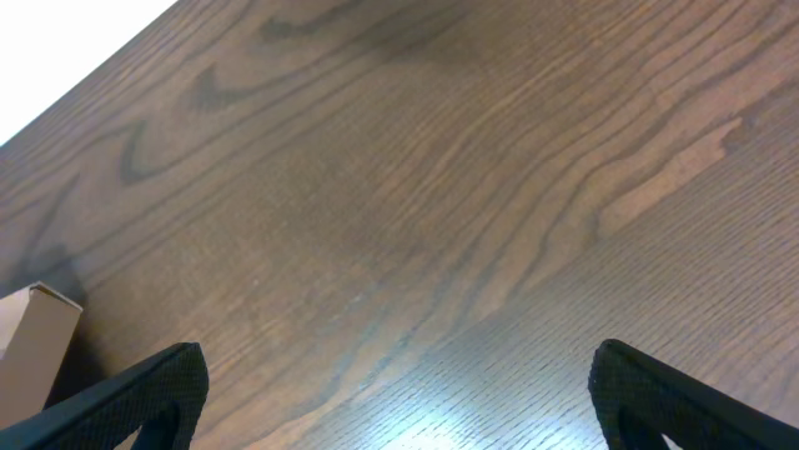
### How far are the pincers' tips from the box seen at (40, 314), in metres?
0.336 m

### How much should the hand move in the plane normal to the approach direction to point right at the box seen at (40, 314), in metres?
left 0.266 m / down 0.115 m

